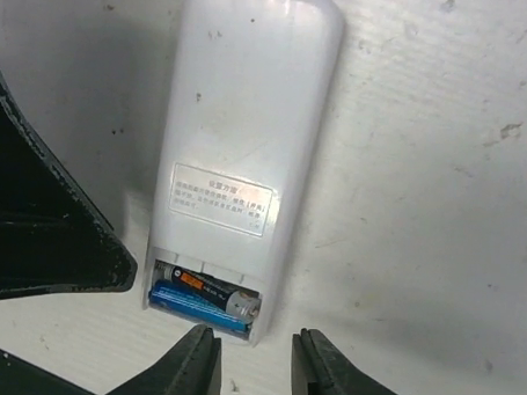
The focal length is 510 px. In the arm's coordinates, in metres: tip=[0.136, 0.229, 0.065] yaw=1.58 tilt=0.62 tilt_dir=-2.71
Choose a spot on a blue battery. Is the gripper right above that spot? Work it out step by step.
Blue battery: pixel (168, 297)
Going straight down, the gripper lands at: (298, 274)
Error right in the picture ≈ -0.051 m
Error up in the picture ≈ -0.010 m
Picture right, in the arm's axes = (cos(yaw), sin(yaw)) = (cos(1.58), sin(1.58)) = (-0.009, 1.000)
Picture up, in the arm's axes = (-sin(yaw), cos(yaw)) = (-1.000, -0.009)
Move = error right × picture right + error up × picture up = -0.051 × (-0.009, 1.000) + (-0.010) × (-1.000, -0.009) = (0.010, -0.051) m
Target = tip + move = (0.136, 0.229) + (0.010, -0.051) = (0.146, 0.178) m
Distance to move = √(0.010² + (-0.051)²) = 0.052 m
Lined up (within 0.02 m)? 0.052 ≥ 0.02, so no
